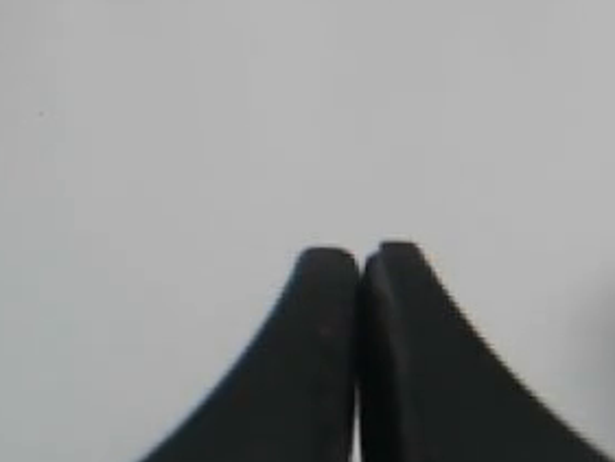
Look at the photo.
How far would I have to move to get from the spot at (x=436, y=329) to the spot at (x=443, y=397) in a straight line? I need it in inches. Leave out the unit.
0.5
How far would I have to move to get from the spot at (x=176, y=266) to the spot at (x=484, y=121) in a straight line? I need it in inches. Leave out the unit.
6.6
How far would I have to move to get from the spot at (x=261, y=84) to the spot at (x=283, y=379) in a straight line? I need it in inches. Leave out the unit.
18.0
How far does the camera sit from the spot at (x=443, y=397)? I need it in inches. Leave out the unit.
3.4
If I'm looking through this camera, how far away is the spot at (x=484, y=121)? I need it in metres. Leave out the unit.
0.496
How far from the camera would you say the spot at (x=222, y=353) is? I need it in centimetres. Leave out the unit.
38.5
